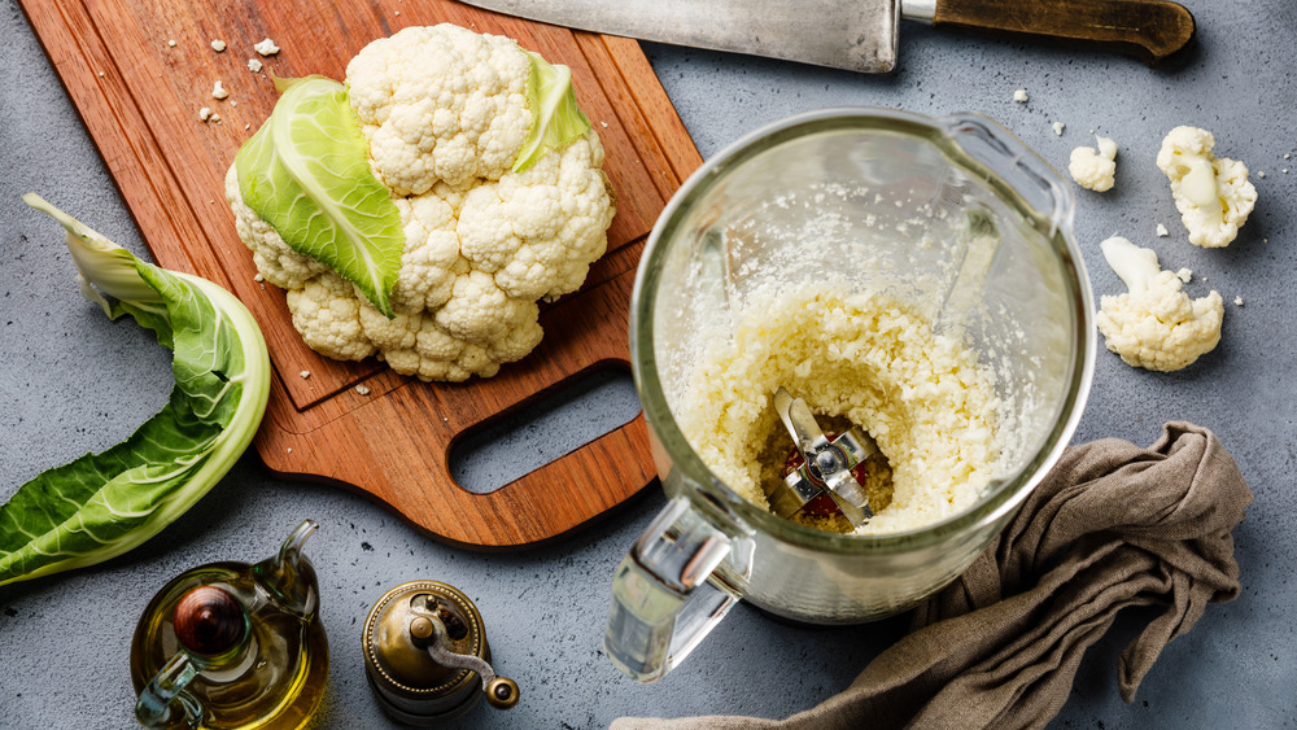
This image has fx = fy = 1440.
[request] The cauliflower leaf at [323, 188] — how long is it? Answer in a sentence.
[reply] It measures roughly 9.7 centimetres.
